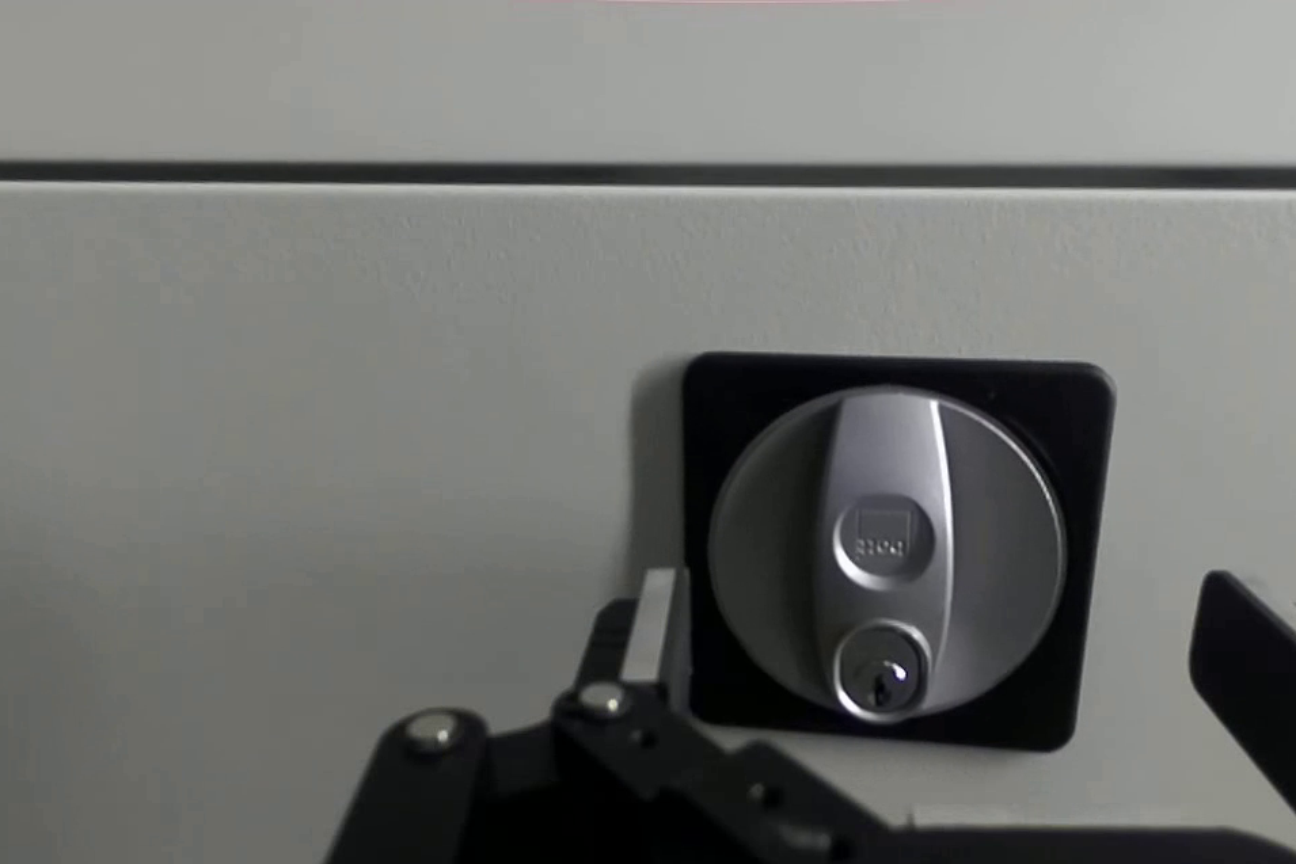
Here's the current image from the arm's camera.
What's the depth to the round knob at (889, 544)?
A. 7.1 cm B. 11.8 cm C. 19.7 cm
C. 19.7 cm
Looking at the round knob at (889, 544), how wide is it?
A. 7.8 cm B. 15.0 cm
A. 7.8 cm
